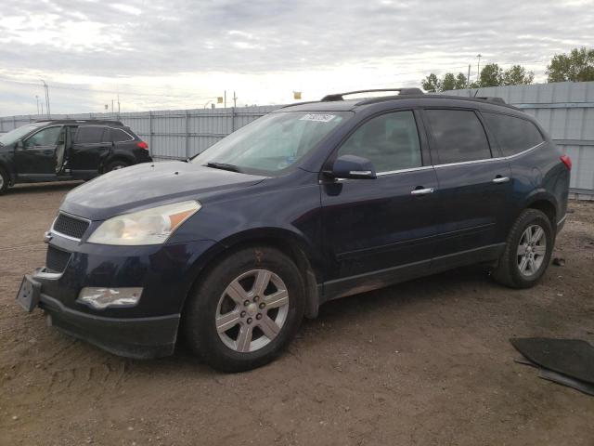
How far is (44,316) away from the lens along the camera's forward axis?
159 inches

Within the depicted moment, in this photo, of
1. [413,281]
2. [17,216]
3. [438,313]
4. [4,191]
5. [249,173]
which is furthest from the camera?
[4,191]

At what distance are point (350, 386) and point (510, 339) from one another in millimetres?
1497

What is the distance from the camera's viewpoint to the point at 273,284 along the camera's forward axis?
11.1 feet

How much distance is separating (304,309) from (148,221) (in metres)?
1.28

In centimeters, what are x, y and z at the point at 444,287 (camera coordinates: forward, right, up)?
(511, 143, -63)

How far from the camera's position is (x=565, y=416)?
9.62 feet

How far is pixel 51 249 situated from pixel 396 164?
8.23 feet

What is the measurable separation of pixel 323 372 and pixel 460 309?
68.1 inches

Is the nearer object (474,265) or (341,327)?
(341,327)

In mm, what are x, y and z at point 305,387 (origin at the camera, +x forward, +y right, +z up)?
(3146, 53, -987)

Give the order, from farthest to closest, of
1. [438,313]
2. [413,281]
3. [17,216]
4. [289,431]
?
1. [17,216]
2. [413,281]
3. [438,313]
4. [289,431]

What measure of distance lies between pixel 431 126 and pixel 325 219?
1409 mm

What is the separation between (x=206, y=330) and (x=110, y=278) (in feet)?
2.05

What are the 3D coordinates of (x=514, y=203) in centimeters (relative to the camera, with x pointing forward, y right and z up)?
(477, 198, 18)

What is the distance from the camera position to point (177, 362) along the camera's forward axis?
11.2ft

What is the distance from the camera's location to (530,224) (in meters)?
4.95

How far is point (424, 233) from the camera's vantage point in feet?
13.5

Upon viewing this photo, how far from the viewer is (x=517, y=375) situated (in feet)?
11.1

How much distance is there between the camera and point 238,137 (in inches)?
181

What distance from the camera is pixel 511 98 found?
461 inches

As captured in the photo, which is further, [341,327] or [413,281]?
[413,281]

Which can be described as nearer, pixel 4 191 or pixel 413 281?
pixel 413 281
